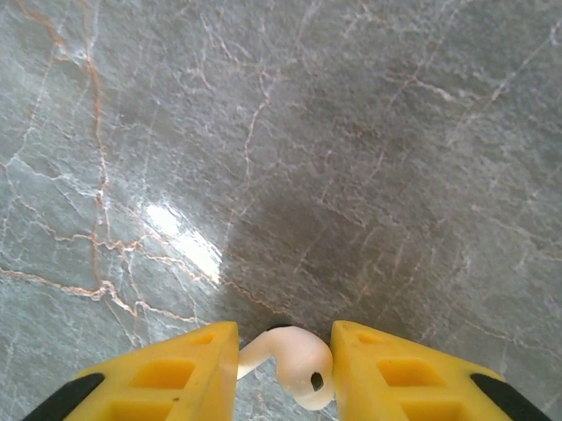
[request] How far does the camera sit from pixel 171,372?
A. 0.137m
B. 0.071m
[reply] B
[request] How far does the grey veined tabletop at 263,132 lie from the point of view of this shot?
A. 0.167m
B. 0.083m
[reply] B
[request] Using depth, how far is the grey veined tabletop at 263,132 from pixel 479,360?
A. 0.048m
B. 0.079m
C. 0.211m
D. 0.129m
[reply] B
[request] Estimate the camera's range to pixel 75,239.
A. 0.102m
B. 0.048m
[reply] A
